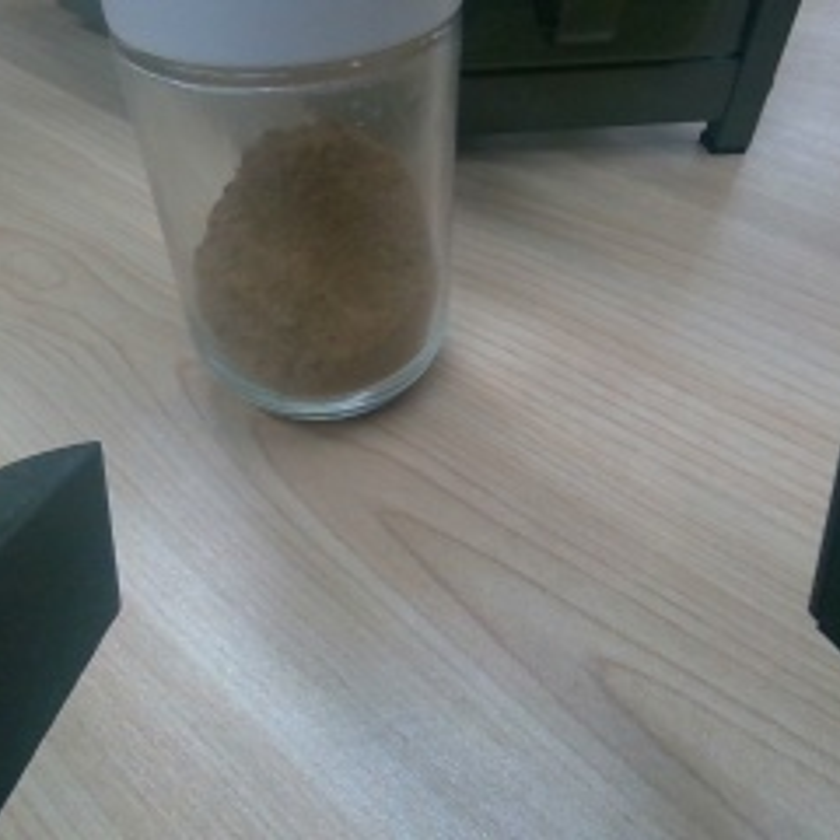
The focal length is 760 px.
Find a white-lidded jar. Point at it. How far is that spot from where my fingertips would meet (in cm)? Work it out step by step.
Where the fingertips would meet: at (453, 478), depth ≈ 11.2 cm
White-lidded jar: at (288, 96), depth ≈ 10.8 cm
Forward = object depth − fingertip depth = 10.8 − 11.2 = -0.4 cm
Right of the fingertips ≈ -2.4 cm
Down from the fingertips ≈ -5.5 cm
Straight-line distance = √(forward² + right² + down²) = √((-0.4)² + (-2.4)² + (-5.5)²) = 6.0 cm
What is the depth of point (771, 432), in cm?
16.1
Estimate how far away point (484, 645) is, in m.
0.129
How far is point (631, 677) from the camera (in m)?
0.125
